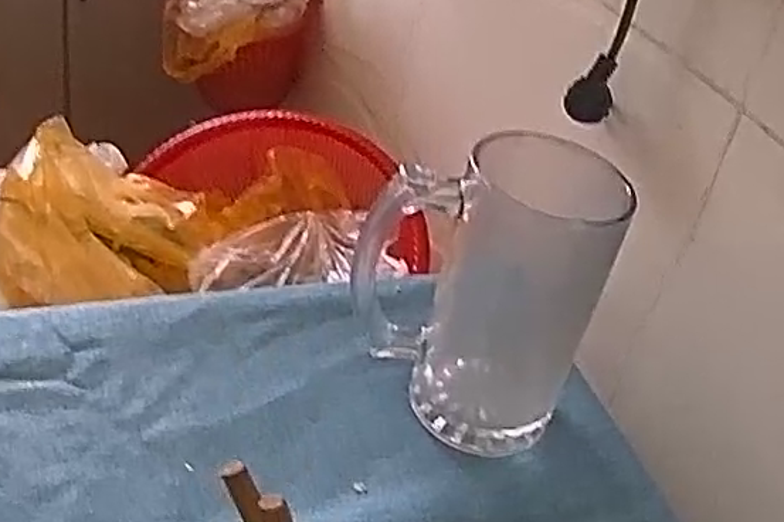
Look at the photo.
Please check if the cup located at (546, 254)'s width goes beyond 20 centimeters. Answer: Nope.
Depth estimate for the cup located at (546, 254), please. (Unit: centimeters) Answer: Somewhere near 37.4 centimeters.
